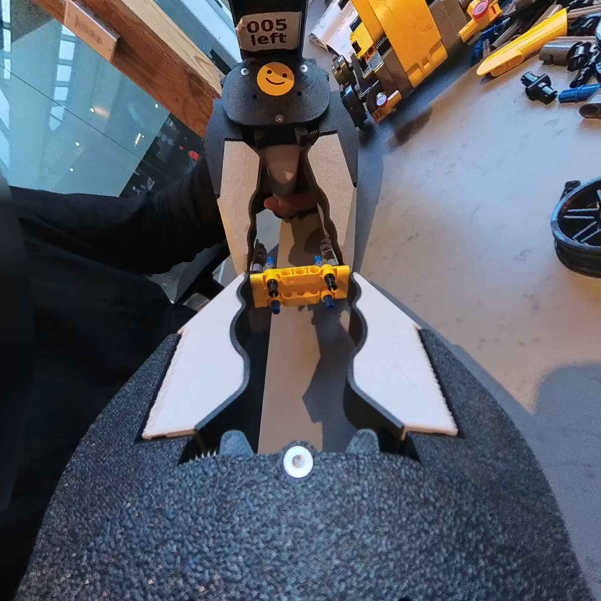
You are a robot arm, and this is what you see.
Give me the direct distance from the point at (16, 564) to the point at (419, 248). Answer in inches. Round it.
approximately 15 in
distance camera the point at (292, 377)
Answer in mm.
approximately 186 mm
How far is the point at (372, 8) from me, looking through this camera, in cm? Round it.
approximately 17 cm
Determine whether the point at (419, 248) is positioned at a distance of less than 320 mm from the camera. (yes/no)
yes
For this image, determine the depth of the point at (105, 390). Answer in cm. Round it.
approximately 28 cm
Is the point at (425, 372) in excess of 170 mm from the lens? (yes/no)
no
